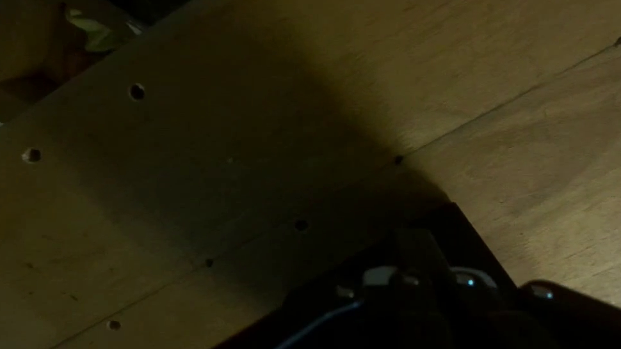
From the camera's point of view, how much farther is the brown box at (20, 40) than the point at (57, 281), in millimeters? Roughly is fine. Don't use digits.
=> seven hundred thirty-four millimetres
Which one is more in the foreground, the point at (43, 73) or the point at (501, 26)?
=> the point at (501, 26)
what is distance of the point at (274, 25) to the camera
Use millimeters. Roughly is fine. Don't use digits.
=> two hundred seventy-one millimetres
